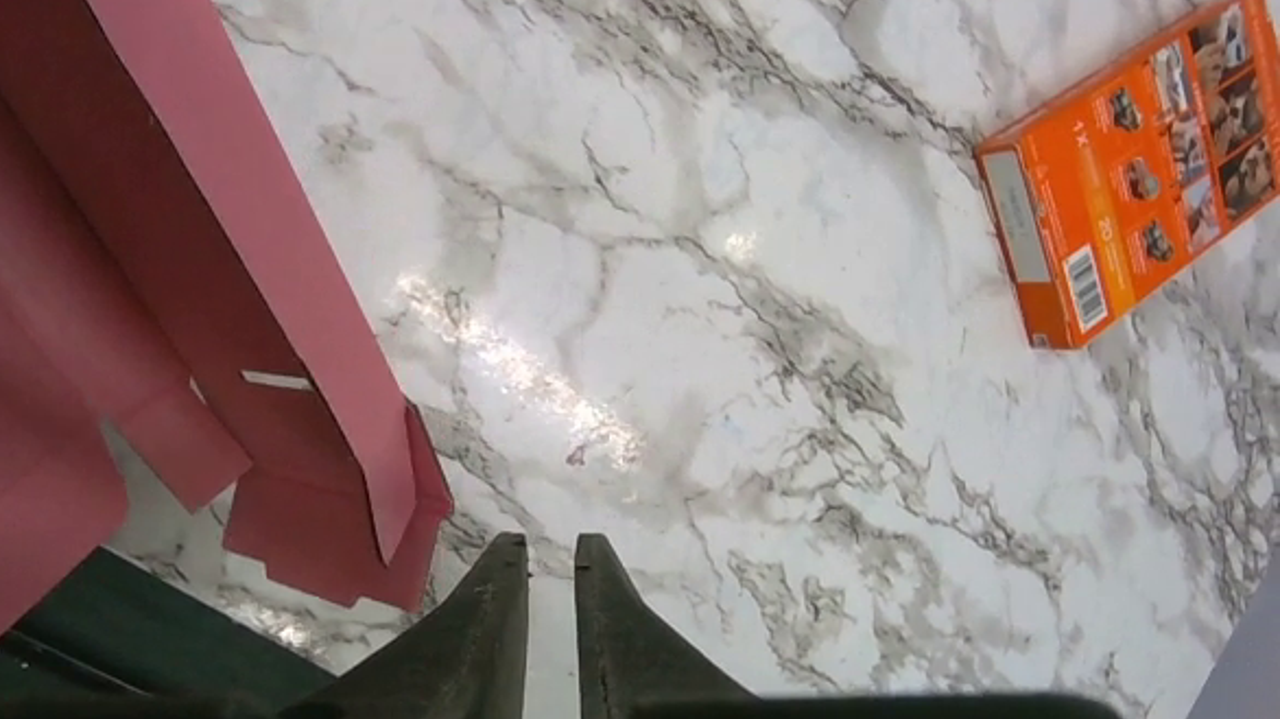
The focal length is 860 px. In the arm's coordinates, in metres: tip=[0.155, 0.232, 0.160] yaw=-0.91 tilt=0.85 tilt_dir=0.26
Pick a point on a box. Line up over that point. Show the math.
Box: at (1136, 167)
Spot straight below the gripper: (388, 462)
Offset right in the picture ≈ 0.327 m
Offset up in the picture ≈ 0.114 m
Picture right, in the arm's axes = (cos(yaw), sin(yaw)) = (cos(-0.91), sin(-0.91)) = (0.614, -0.790)
Picture up, in the arm's axes = (-sin(yaw), cos(yaw)) = (0.790, 0.614)
Move = offset right · picture right + offset up · picture up = 0.327 · (0.614, -0.790) + 0.114 · (0.790, 0.614) = (0.291, -0.188) m
Target = tip + move = (0.155, 0.232) + (0.291, -0.188) = (0.446, 0.044) m
Length of the move = √(0.291² + (-0.188)²) = 0.346 m
Lined up before the move (within 0.02 m)? 0.346 ≥ 0.02, so no
